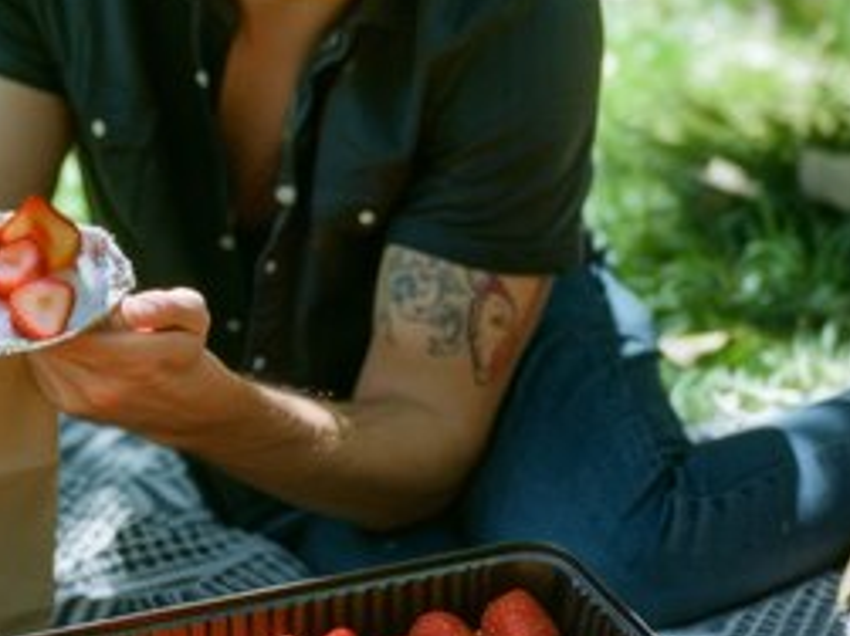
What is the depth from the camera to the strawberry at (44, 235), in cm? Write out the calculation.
Edges: (9, 213), (79, 253)
Real size parallel to the image plane ~ 7.5 cm
Size in the image = sqrt((79 - 9)**2 + (253 - 213)**2) = 81 px
Focal length ~ 2410 px
Depth = focal length * real size / size in the image = 2410 * 7.5 / 81 = 223.1 cm
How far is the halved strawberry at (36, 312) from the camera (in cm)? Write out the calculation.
Edges: (7, 307), (73, 307)
Real size parallel to the image plane ~ 6.0 cm
Size in the image = 73 - 7 = 66 px
Depth = focal length * real size / size in the image = 2410 * 6.0 / 66 = 219.1 cm
